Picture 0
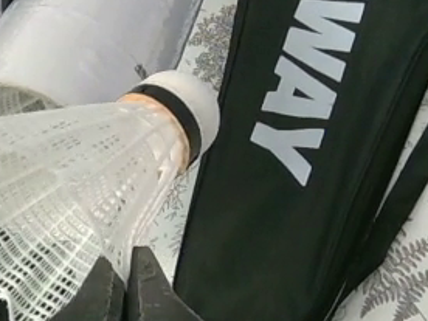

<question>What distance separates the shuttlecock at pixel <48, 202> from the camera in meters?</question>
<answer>Roughly 0.152 m</answer>
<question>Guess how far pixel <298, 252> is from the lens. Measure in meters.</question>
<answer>Roughly 0.385 m</answer>
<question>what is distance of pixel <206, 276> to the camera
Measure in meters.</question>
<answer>Roughly 0.392 m</answer>
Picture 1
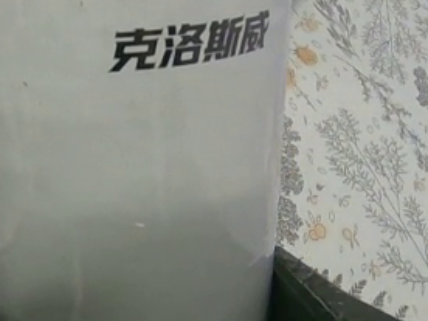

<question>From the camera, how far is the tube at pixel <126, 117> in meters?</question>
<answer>Roughly 0.088 m</answer>
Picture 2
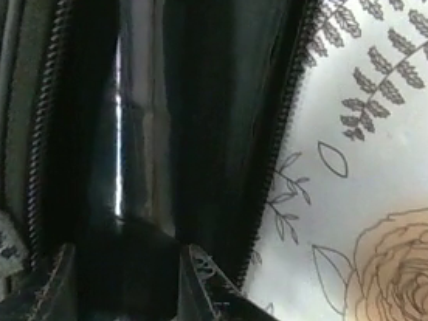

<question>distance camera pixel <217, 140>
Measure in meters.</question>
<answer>Roughly 0.144 m</answer>
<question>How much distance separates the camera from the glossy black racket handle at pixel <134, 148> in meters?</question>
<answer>Roughly 0.133 m</answer>
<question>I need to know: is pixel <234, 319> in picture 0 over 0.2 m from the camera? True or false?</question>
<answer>True</answer>
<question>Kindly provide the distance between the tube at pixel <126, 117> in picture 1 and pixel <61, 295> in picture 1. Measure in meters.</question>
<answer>Roughly 0.033 m</answer>
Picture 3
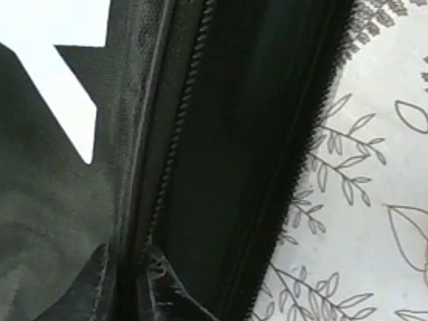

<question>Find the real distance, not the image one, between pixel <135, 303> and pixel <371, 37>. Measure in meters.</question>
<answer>Roughly 0.078 m</answer>
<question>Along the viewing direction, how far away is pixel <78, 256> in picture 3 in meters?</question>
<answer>Roughly 0.158 m</answer>
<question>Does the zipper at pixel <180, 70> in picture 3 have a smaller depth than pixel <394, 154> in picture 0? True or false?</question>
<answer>True</answer>
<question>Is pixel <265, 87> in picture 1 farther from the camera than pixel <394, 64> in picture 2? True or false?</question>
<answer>False</answer>
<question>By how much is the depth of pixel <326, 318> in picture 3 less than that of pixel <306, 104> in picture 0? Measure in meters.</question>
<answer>0.288 m</answer>
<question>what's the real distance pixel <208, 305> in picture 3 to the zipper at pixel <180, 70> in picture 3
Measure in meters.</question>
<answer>Roughly 0.065 m</answer>
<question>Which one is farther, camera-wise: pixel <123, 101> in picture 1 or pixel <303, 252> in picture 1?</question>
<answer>Pixel <303, 252> in picture 1</answer>
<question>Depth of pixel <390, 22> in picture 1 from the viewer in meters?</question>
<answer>Roughly 0.619 m</answer>
